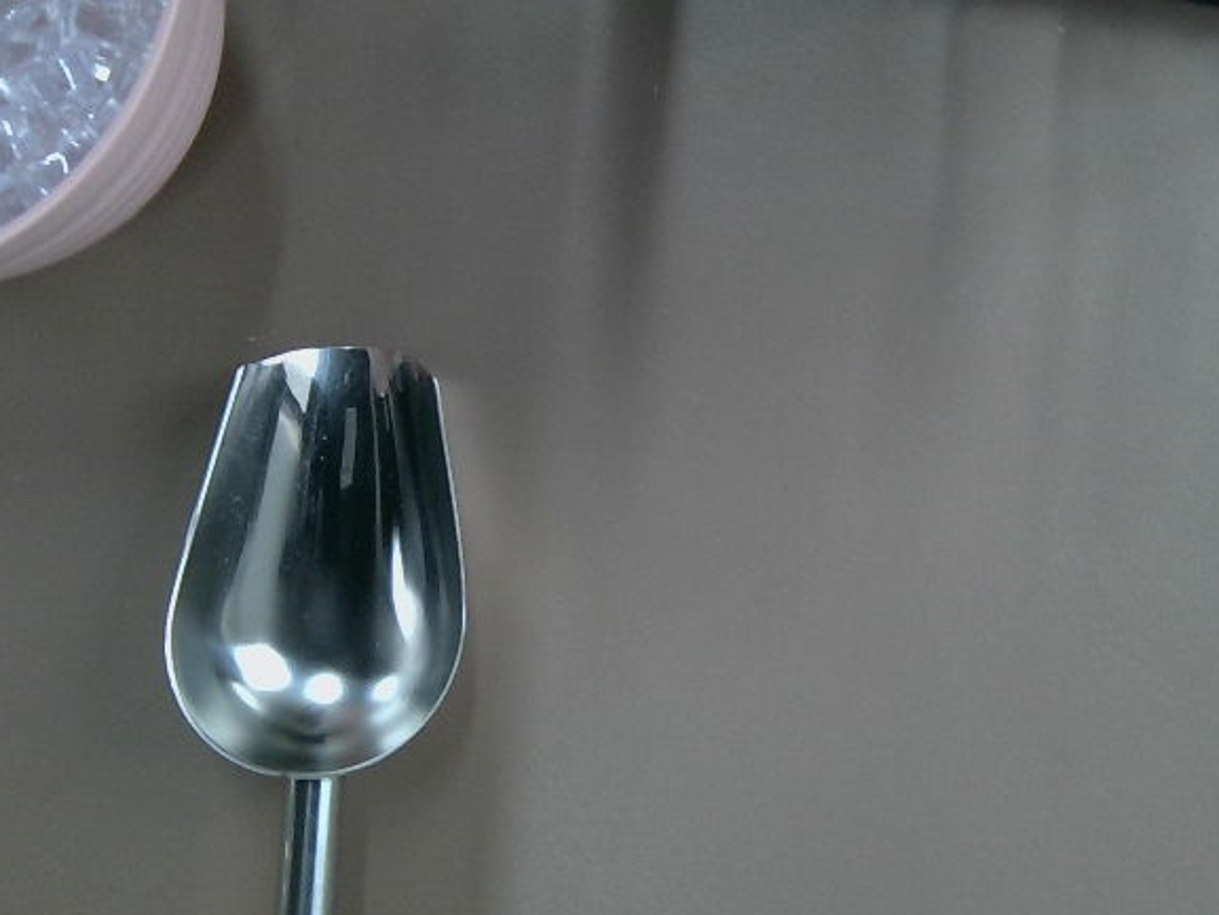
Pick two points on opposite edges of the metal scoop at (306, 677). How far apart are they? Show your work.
Physical size: about 9.0 cm
Edge pixels: (165, 642), (434, 710)
Size in the image = sqrt((434 - 165)^2 + (710 - 642)^2) = 277 px
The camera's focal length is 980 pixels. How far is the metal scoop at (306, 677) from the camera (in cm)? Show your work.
Distance = focal length * physical size / size in the image = 980 * 9.0 / 277 = 31.8 cm
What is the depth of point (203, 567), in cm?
32.8
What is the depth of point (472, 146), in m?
0.357
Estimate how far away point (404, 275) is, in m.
0.357
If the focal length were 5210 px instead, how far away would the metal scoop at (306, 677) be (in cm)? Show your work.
Distance = focal length * physical size / size in the image = 5210 * 9.0 / 277 = 169.3 cm
